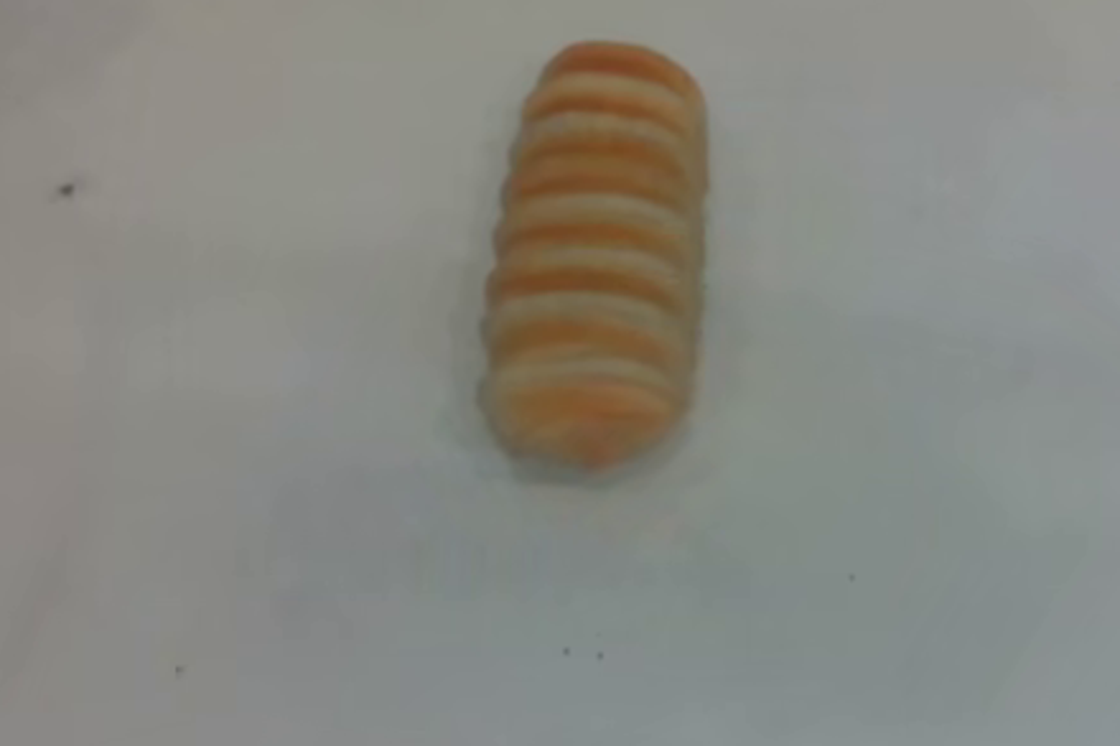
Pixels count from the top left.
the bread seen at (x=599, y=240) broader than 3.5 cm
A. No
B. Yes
B. Yes
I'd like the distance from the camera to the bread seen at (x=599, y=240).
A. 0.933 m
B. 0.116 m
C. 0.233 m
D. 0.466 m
D. 0.466 m
